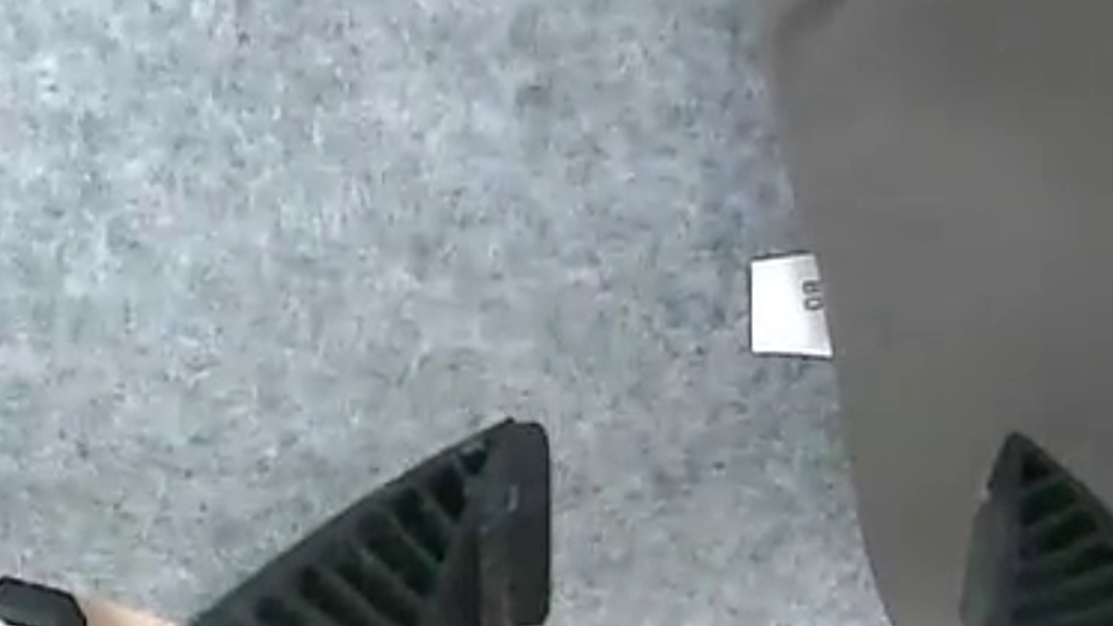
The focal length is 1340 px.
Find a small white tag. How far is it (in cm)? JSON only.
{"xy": [789, 305], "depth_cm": 19.6}
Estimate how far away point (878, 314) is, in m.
0.190
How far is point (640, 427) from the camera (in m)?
0.232
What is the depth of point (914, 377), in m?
0.192
